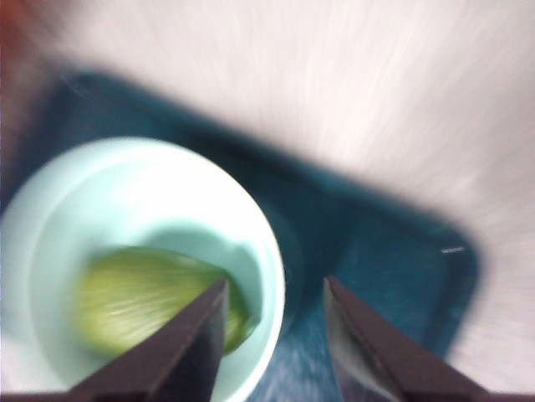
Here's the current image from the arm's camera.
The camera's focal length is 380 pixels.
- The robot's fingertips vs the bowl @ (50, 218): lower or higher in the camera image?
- In the camera image, the robot's fingertips appear lower than the bowl @ (50, 218).
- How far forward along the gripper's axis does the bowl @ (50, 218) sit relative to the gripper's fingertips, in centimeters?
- Roughly 5 centimeters ahead of the tips.
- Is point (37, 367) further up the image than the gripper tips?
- No.
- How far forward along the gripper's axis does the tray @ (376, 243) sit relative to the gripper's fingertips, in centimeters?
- Roughly 7 centimeters ahead of the tips.
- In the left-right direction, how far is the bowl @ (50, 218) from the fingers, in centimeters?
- It comes to 10 centimeters left.
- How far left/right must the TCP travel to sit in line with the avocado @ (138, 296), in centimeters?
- Something like 6 centimeters left.
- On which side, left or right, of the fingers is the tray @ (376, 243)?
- It's right for the tray @ (376, 243).
